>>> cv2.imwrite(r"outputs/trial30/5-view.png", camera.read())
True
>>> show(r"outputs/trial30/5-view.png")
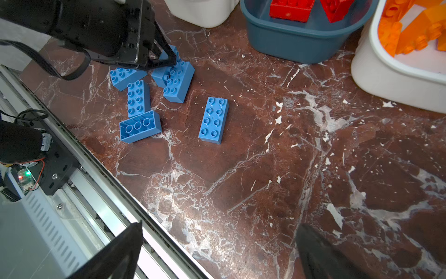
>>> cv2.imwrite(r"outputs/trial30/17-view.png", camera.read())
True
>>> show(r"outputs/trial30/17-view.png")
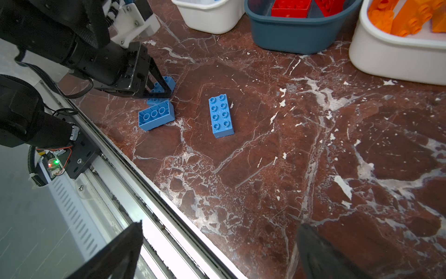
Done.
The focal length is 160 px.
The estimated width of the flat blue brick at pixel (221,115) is 0.032 metres.
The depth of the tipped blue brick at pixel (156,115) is 0.288 metres.
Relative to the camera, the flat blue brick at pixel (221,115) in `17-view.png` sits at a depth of 0.253 metres.
